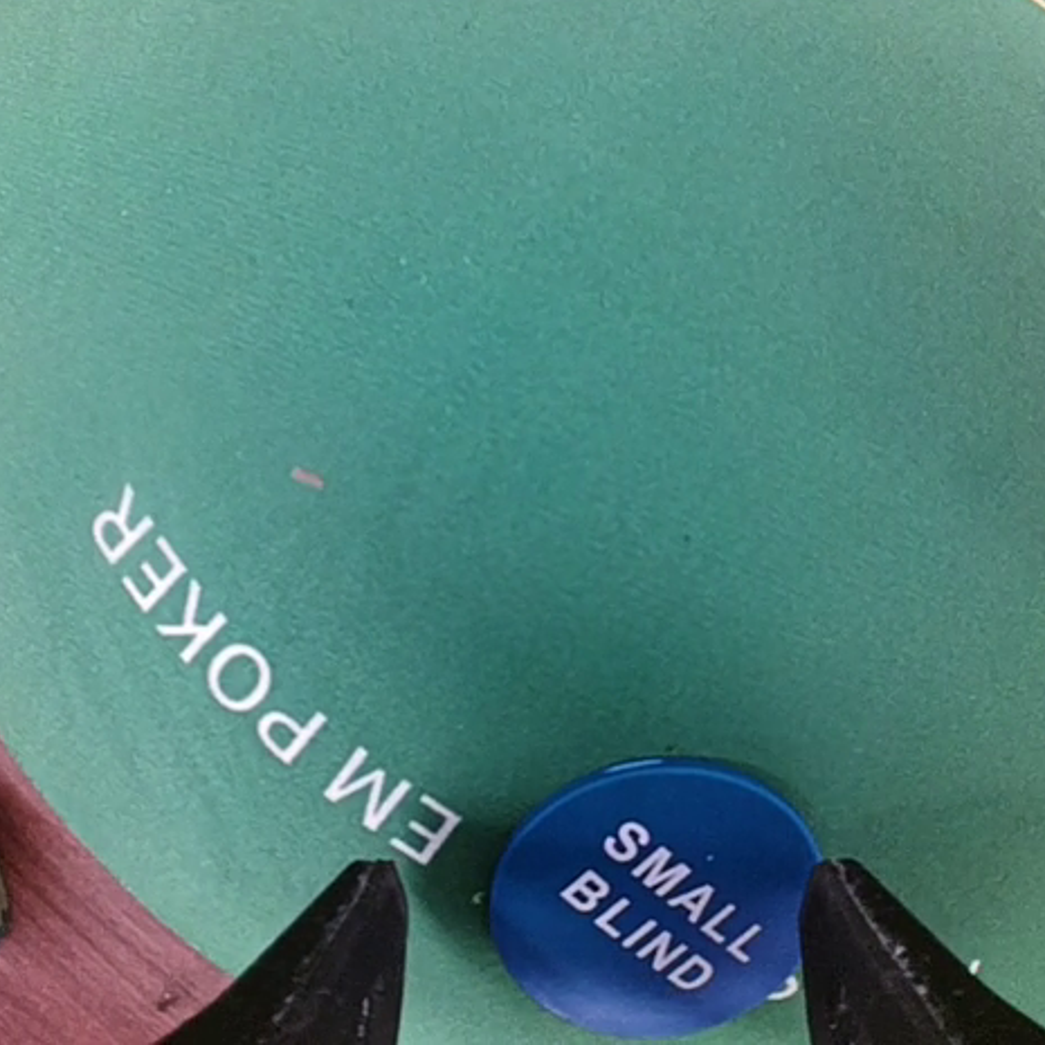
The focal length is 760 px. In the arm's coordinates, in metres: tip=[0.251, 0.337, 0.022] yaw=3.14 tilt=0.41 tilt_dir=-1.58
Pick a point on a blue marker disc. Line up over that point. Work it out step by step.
Blue marker disc: at (648, 897)
Going straight down, the gripper lands at: (603, 890)
Error right in the image ≈ 0.007 m
Error up in the image ≈ -0.002 m
Image right, in the arm's axes = (cos(yaw), sin(yaw)) = (cos(3.14), sin(3.14)) = (-1.000, 0.002)
Image up, in the arm's axes = (-sin(yaw), cos(yaw)) = (-0.002, -1.000)
Move = error right × image right + error up × image up = 0.007 × (-1.000, 0.002) + (-0.002) × (-0.002, -1.000) = (-0.007, 0.002) m
Goal = tip + move = (0.251, 0.337) + (-0.007, 0.002) = (0.244, 0.339) m
Distance to move = √((-0.007)² + 0.002²) = 0.007 m
Lined up to begin with (within 0.02 m)? 0.007 < 0.02, so yes
